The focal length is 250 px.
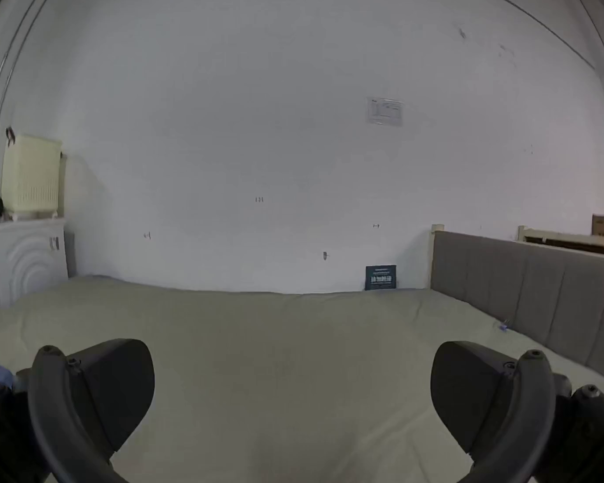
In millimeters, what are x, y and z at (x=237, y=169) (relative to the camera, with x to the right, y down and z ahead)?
(-324, -358, 1192)

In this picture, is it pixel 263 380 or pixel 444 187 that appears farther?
pixel 444 187

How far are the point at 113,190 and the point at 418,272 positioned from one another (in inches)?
71.51

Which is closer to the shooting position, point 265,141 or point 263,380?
point 263,380

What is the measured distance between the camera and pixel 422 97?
3.962 ft

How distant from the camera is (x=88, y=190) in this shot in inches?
44.94

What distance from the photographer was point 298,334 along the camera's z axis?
0.781 m

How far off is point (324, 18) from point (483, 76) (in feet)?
3.927

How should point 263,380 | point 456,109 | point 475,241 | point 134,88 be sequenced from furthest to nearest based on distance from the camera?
1. point 456,109
2. point 134,88
3. point 475,241
4. point 263,380

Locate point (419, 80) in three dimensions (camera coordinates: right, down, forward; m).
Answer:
(0.725, -0.963, 1.193)

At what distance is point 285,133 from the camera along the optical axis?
1185 mm

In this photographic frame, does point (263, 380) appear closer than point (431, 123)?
Yes

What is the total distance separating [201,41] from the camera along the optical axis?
3.485 feet

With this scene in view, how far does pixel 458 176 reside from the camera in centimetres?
127.3

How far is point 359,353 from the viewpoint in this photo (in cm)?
65.6

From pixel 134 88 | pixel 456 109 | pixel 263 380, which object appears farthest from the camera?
pixel 456 109

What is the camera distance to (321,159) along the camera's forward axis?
1216mm

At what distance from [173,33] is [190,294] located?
155.5cm

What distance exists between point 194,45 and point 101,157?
87.8cm

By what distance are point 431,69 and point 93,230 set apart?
2.349 meters

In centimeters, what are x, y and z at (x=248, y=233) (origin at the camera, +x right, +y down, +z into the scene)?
(-27.0, -3.8, 123.3)

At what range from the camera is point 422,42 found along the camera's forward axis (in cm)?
116.1

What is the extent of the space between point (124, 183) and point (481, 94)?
2.361m
